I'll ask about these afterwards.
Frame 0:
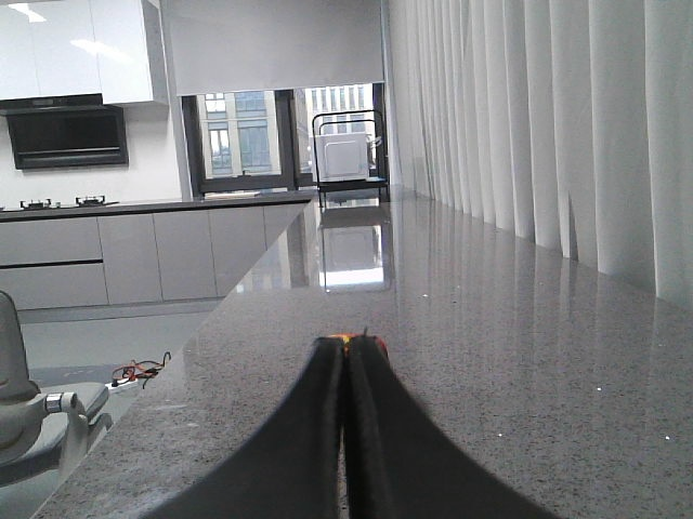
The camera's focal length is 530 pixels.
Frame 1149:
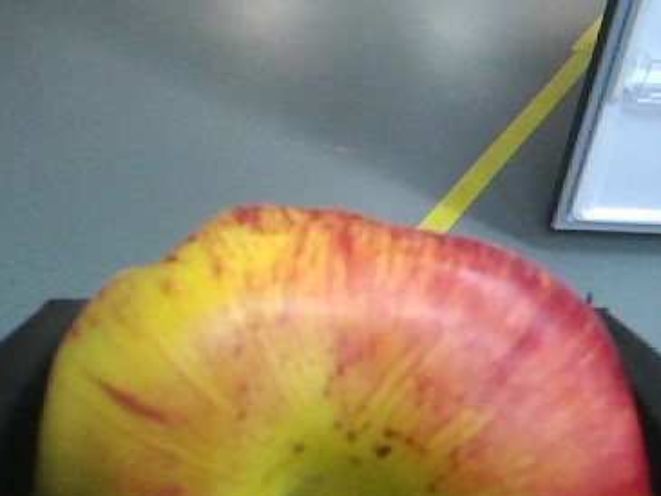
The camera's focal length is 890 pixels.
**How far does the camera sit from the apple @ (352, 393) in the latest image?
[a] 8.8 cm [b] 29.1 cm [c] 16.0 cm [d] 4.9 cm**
a

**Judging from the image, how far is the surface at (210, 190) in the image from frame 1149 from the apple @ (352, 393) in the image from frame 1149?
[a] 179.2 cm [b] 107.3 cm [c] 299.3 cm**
a

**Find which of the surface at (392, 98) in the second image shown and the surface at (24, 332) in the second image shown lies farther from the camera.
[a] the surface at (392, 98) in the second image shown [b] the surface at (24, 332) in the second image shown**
a

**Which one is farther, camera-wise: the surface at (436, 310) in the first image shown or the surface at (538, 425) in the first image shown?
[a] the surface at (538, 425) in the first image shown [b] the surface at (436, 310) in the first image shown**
b

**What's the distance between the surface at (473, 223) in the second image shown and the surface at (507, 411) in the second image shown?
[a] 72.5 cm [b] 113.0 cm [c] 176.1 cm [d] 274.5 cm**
c

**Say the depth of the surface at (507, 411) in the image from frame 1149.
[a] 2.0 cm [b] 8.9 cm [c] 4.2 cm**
b

